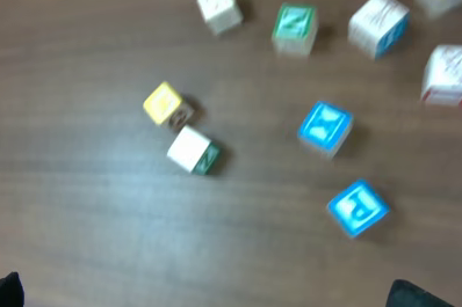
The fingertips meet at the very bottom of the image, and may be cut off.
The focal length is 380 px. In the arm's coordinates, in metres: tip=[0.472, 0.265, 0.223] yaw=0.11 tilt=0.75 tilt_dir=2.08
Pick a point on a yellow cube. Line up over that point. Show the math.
Yellow cube: at (167, 108)
Spot straight below the gripper: (300, 270)
Error right in the picture ~ -0.109 m
Error up in the picture ~ 0.143 m
Picture right, in the arm's axes = (cos(yaw), sin(yaw)) = (cos(0.11), sin(0.11)) = (0.994, 0.110)
Picture up, in the arm's axes = (-sin(yaw), cos(yaw)) = (-0.110, 0.994)
Move = error right * picture right + error up * picture up = -0.109 * (0.994, 0.110) + 0.143 * (-0.110, 0.994) = (-0.124, 0.130) m
Target = tip + move = (0.472, 0.265) + (-0.124, 0.130) = (0.348, 0.395) m
Distance to move = sqrt((-0.124)**2 + 0.130**2) = 0.180 m
Lined up before moving (within 0.02 m)? 0.180 >= 0.02, so no
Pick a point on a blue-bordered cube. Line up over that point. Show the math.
Blue-bordered cube: at (359, 207)
Spot straight below the gripper: (300, 270)
Error right in the picture ~ 0.047 m
Error up in the picture ~ 0.045 m
Picture right, in the arm's axes = (cos(yaw), sin(yaw)) = (cos(0.11), sin(0.11)) = (0.994, 0.110)
Picture up, in the arm's axes = (-sin(yaw), cos(yaw)) = (-0.110, 0.994)
Move = error right * picture right + error up * picture up = 0.047 * (0.994, 0.110) + 0.045 * (-0.110, 0.994) = (0.042, 0.050) m
Target = tip + move = (0.472, 0.265) + (0.042, 0.050) = (0.514, 0.315) m
Distance to move = sqrt(0.042**2 + 0.050**2) = 0.065 m
Lined up before moving (within 0.02 m)? 0.065 >= 0.02, so no
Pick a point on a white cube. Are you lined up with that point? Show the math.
White cube: at (216, 0)
Spot straight below the gripper: (300, 270)
Error right in the picture ~ -0.060 m
Error up in the picture ~ 0.242 m
Picture right, in the arm's axes = (cos(yaw), sin(yaw)) = (cos(0.11), sin(0.11)) = (0.994, 0.110)
Picture up, in the arm's axes = (-sin(yaw), cos(yaw)) = (-0.110, 0.994)
Move = error right * picture right + error up * picture up = -0.060 * (0.994, 0.110) + 0.242 * (-0.110, 0.994) = (-0.086, 0.234) m
Target = tip + move = (0.472, 0.265) + (-0.086, 0.234) = (0.386, 0.499) m
Distance to move = sqrt((-0.086)**2 + 0.234**2) = 0.249 m
Lined up (within 0.02 m)? 0.249 >= 0.02, so no
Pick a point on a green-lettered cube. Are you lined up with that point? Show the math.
Green-lettered cube: at (296, 26)
Spot straight below the gripper: (300, 270)
Error right in the picture ~ 0.011 m
Error up in the picture ~ 0.200 m
Picture right, in the arm's axes = (cos(yaw), sin(yaw)) = (cos(0.11), sin(0.11)) = (0.994, 0.110)
Picture up, in the arm's axes = (-sin(yaw), cos(yaw)) = (-0.110, 0.994)
Move = error right * picture right + error up * picture up = 0.011 * (0.994, 0.110) + 0.200 * (-0.110, 0.994) = (-0.011, 0.200) m
Target = tip + move = (0.472, 0.265) + (-0.011, 0.200) = (0.461, 0.465) m
Distance to move = sqrt((-0.011)**2 + 0.200**2) = 0.200 m
Lined up (within 0.02 m)? 0.200 >= 0.02, so no
